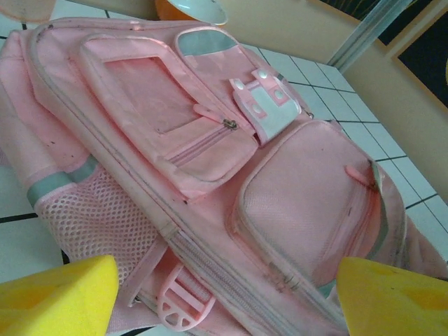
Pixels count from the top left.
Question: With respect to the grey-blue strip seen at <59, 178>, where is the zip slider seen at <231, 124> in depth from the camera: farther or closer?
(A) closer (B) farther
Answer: B

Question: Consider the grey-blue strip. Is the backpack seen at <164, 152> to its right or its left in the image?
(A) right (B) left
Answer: A

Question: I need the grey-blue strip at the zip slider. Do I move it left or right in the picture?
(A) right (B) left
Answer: A

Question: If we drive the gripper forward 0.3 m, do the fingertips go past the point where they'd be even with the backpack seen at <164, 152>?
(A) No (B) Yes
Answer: B

